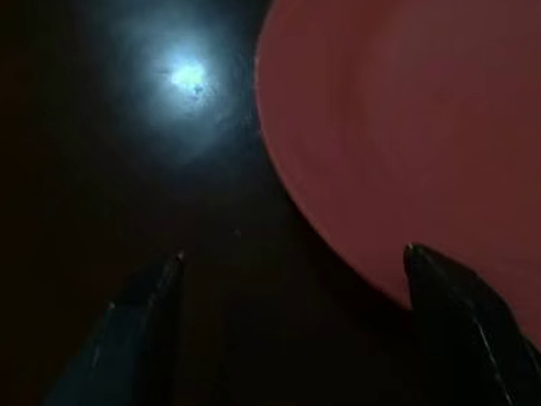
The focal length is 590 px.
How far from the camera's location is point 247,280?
0.146 meters

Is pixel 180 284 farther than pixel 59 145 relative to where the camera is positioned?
No

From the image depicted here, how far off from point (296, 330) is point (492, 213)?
2.22 inches

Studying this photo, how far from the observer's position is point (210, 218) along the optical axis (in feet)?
0.523

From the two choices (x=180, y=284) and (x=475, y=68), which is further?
(x=475, y=68)

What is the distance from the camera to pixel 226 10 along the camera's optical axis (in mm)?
214

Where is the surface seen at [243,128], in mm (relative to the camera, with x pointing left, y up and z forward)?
(8, 23, 178)

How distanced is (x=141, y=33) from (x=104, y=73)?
0.023 meters

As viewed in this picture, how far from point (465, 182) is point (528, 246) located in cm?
2.3

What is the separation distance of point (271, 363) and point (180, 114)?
89mm

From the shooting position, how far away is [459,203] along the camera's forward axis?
14.9 centimetres

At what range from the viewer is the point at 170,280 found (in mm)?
99

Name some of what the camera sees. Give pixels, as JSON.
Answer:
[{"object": "plate", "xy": [500, 93]}]

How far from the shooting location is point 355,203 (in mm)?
144

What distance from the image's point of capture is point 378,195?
0.151 meters

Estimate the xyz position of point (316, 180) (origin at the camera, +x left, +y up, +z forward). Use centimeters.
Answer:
(-1.1, 0.6, 14.7)

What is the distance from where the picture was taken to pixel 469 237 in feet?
0.466

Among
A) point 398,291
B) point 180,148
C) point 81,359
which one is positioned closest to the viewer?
point 81,359
